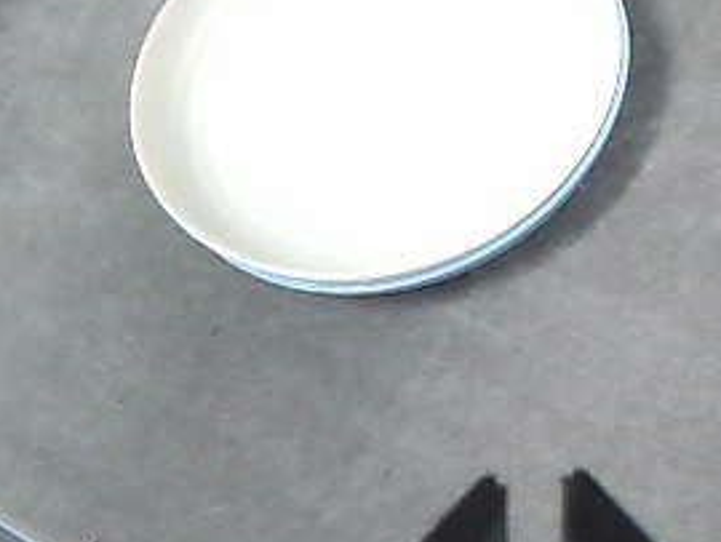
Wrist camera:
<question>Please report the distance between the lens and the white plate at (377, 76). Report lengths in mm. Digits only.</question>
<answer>512</answer>
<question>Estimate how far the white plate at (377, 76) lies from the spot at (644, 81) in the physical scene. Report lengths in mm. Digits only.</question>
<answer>113</answer>
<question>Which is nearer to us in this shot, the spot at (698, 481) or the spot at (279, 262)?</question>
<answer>spot at (698, 481)</answer>
